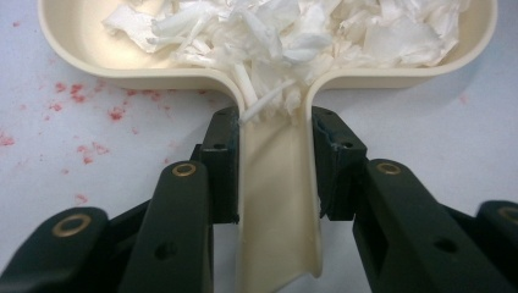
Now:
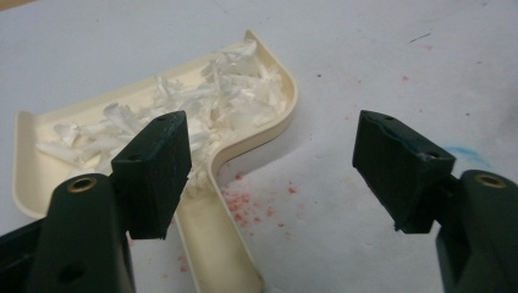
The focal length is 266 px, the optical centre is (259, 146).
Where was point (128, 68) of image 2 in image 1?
out of view
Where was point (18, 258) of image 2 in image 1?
on the gripper
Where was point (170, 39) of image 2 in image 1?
out of view
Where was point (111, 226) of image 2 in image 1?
on the gripper
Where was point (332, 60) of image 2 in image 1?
out of view
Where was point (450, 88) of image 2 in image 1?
out of view
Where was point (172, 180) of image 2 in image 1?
on the gripper
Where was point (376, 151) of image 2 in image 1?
on the gripper
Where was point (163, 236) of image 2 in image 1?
on the gripper
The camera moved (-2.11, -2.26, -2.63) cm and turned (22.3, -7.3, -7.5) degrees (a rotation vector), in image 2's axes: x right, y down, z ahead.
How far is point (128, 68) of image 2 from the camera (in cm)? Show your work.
In image 1: out of view, so can't triangulate
Depth by eye ≈ 22.0 cm
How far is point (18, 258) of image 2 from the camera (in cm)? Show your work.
In image 1: it moves with the camera, so can't triangulate
Depth by eye ≈ 6.0 cm
